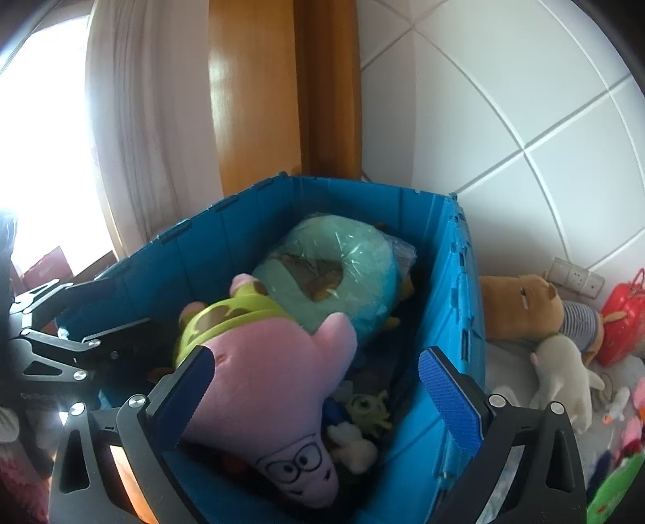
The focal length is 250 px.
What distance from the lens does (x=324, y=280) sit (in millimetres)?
408

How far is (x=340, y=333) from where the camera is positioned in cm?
25.8

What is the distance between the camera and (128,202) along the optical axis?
79.9cm

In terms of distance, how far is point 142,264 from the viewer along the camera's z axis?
283 mm

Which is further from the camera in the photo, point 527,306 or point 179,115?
point 179,115

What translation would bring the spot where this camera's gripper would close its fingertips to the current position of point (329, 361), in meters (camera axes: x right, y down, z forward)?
(0.011, 0.049, 0.107)

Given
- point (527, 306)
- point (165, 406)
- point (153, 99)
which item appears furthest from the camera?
point (153, 99)

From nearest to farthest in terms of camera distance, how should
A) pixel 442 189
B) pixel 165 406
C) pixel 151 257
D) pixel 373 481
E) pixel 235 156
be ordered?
pixel 165 406, pixel 373 481, pixel 151 257, pixel 442 189, pixel 235 156

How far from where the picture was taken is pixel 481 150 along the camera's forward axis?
0.465 m

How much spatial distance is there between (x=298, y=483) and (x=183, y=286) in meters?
0.320

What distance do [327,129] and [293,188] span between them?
0.173 metres

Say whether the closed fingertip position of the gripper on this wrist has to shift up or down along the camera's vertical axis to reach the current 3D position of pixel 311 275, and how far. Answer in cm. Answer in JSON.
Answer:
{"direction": "up", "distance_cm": 3.7}

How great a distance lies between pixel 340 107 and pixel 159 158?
988 millimetres

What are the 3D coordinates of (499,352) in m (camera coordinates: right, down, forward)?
(0.434, 0.183, 0.454)

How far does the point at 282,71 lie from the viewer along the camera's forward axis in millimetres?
434

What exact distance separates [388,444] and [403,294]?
1.192ft

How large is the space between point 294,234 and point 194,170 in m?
0.849

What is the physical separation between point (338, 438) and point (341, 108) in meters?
0.623

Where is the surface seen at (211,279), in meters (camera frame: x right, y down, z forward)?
(-0.185, 0.008, 0.405)

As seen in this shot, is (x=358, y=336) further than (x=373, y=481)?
Yes

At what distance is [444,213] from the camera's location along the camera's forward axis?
0.429 meters

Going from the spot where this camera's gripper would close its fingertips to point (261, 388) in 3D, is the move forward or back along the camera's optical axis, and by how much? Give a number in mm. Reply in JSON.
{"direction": "forward", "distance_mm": 59}

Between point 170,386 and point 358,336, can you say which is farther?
point 358,336

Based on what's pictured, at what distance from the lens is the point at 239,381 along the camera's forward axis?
18.5 cm

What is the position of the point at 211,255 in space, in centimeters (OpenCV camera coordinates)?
(-18.2, -3.4, 39.9)

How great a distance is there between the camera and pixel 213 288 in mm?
412

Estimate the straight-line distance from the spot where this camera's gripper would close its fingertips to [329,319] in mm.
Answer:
145
